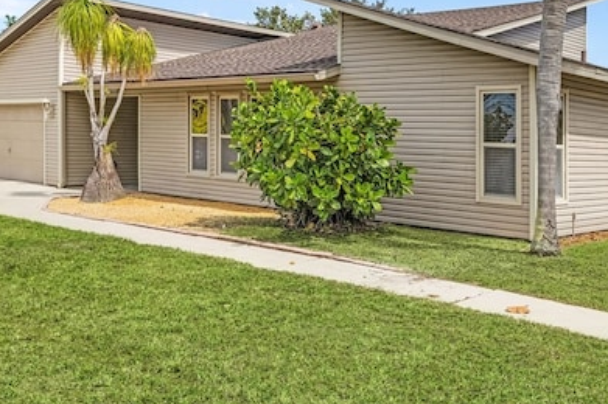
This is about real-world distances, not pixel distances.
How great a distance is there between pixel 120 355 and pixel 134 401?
2.76 feet

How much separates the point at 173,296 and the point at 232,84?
8.10 m

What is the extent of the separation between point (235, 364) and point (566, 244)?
6641 millimetres

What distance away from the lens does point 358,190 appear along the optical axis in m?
9.41

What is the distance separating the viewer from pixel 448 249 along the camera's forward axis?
8816 millimetres

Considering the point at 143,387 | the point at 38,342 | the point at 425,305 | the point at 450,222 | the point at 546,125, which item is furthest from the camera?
the point at 450,222

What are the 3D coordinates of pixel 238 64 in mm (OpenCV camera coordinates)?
(-1505, -3216, 15284)

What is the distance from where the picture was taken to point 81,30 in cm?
1419

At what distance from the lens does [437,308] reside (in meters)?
5.77

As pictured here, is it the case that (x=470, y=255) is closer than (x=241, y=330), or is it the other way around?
(x=241, y=330)

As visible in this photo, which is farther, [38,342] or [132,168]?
[132,168]

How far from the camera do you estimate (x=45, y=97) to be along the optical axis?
19.1 m

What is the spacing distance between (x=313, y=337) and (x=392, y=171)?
203 inches

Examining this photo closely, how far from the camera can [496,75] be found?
31.4 ft

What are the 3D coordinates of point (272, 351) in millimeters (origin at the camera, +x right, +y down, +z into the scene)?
(-204, 1030, 4622)

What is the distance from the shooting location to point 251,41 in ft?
73.0

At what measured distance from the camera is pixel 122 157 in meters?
19.7

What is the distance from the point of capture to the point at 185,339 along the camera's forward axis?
4.93 metres

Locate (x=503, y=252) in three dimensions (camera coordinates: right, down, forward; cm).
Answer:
(267, 68, 860)

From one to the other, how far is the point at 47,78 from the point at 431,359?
17318mm

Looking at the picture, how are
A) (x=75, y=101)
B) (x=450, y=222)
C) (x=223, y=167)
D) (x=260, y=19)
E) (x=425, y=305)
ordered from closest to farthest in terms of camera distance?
(x=425, y=305) < (x=450, y=222) < (x=223, y=167) < (x=75, y=101) < (x=260, y=19)

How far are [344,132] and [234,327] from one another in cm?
475

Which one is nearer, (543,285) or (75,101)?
(543,285)
